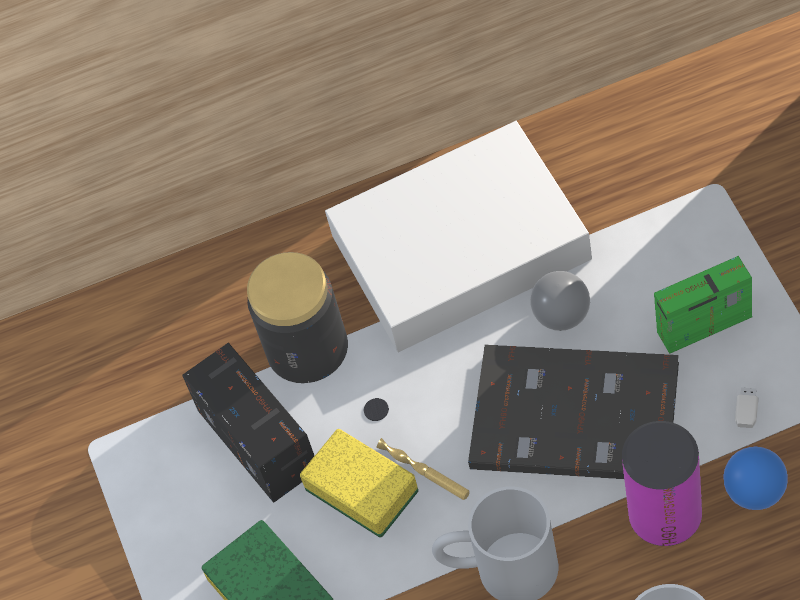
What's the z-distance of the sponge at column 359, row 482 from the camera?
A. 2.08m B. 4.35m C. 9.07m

A.

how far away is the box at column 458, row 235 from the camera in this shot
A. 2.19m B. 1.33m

A.

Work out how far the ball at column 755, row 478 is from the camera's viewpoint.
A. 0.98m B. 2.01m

B.

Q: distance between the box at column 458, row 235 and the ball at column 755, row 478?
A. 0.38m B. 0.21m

A.

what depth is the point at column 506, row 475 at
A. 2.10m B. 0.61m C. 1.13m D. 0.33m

A.

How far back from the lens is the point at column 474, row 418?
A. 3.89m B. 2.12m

B.

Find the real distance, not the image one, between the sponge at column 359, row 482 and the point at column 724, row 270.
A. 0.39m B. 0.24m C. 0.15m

A.

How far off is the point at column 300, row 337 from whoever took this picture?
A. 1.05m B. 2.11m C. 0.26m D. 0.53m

B.

